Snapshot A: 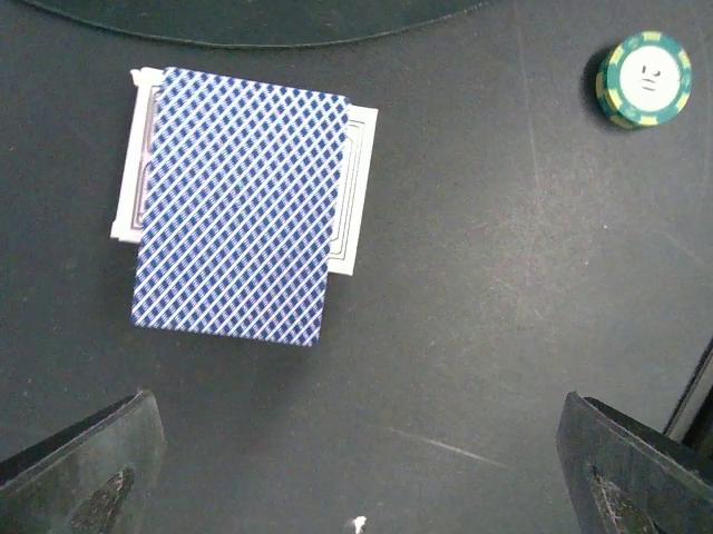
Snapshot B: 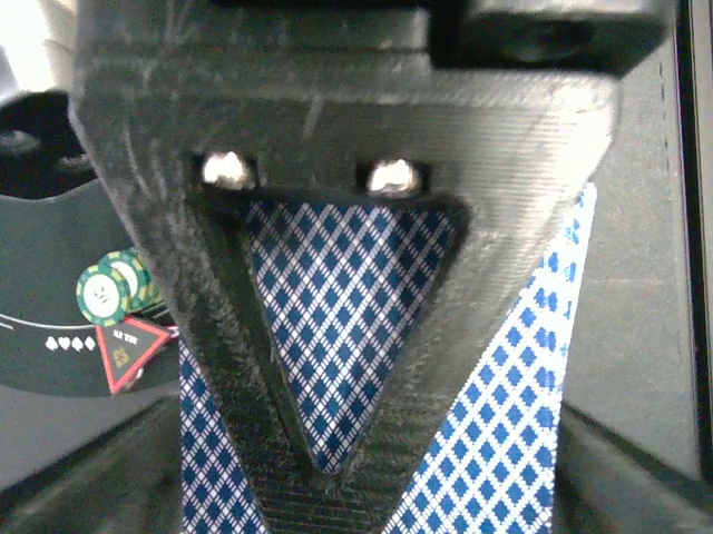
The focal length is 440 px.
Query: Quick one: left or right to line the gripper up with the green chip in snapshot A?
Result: right
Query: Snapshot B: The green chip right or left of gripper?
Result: left
